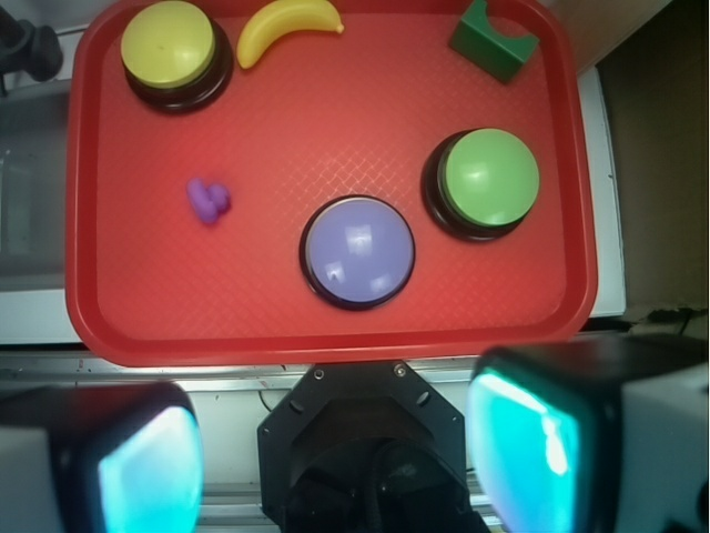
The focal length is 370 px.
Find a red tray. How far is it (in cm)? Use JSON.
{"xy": [332, 339], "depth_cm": 27.9}
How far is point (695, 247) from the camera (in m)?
0.23
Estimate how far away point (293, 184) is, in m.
0.29
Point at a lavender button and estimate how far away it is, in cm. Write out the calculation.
Pixel: (357, 249)
Opposite edges: (303, 253), (414, 253)
Span in the image = 414 − 303 = 111 px
Actual span ≈ 7.8 cm
Distance = focal length × actual span / span in the image = 370 × 7.8 / 111 = 26.0 cm
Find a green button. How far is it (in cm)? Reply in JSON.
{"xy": [489, 178], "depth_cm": 25.6}
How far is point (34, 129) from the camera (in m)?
0.28
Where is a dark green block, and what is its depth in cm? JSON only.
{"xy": [494, 39], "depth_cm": 26.8}
